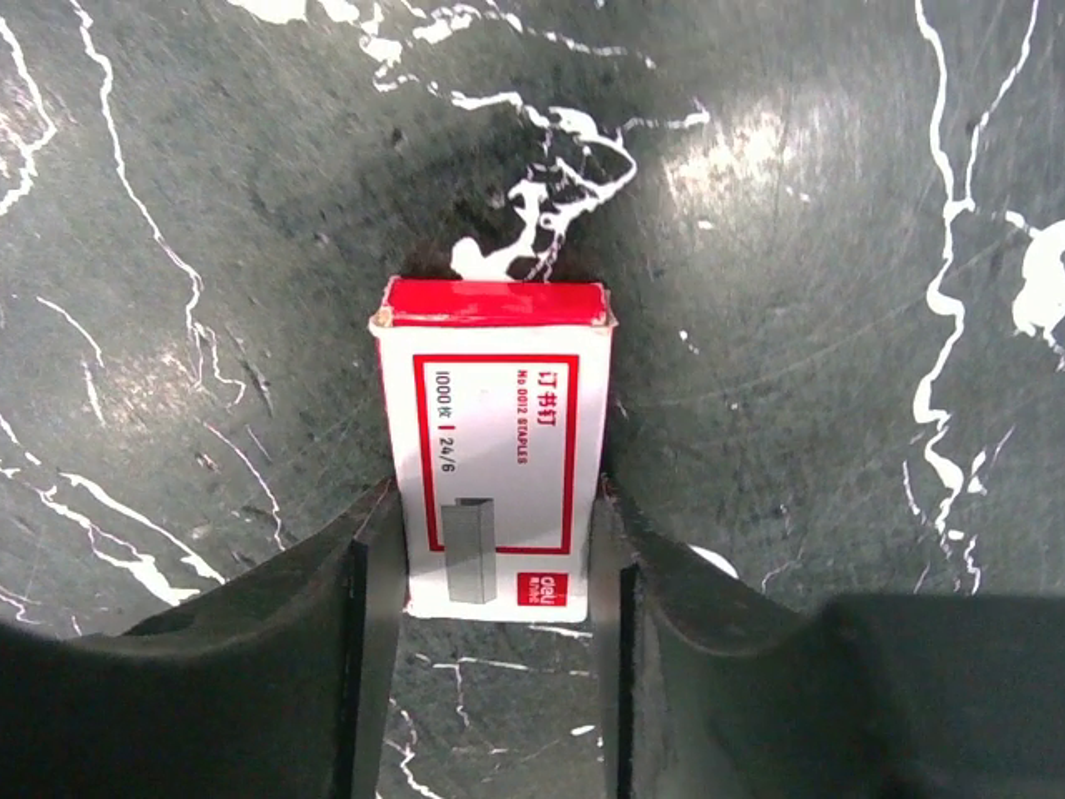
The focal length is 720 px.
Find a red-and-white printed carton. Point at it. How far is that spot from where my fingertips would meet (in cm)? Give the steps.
Where the fingertips would meet: at (497, 492), depth: about 14.9 cm
Red-and-white printed carton: at (491, 348), depth: about 11.5 cm
Ahead = object depth - fingertip depth = 11.5 - 14.9 = -3.4 cm
Right of the fingertips: about 0.1 cm
Down from the fingertips: about -2.7 cm
Distance = sqrt(ahead^2 + right^2 + down^2) = sqrt((-3.4)^2 + 0.1^2 + (-2.7)^2) = 4.3 cm
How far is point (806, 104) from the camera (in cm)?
11.0
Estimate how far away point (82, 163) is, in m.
0.115
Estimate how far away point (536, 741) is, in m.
0.200
